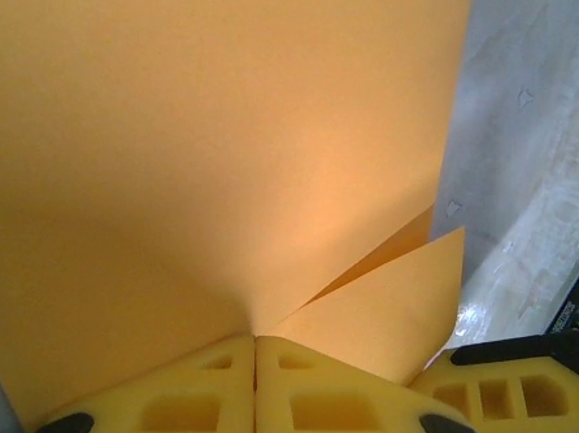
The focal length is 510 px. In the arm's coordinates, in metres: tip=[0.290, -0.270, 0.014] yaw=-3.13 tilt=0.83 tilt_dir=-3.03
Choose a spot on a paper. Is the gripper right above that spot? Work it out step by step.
Paper: at (194, 93)
Going straight down, the gripper lands at: (248, 357)
Offset right in the image ≈ -0.011 m
Offset up in the image ≈ 0.051 m
Image right, in the arm's axes = (cos(yaw), sin(yaw)) = (cos(-3.13), sin(-3.13)) = (-1.000, -0.012)
Image up, in the arm's axes = (-sin(yaw), cos(yaw)) = (0.012, -1.000)
Move = offset right × image right + offset up × image up = -0.011 × (-1.000, -0.012) + 0.051 × (0.012, -1.000) = (0.012, -0.051) m
Goal = tip + move = (0.290, -0.270) + (0.012, -0.051) = (0.302, -0.321) m
Distance to move = √(0.012² + (-0.051)²) = 0.052 m
Lined up (within 0.02 m)? 0.052 ≥ 0.02, so no
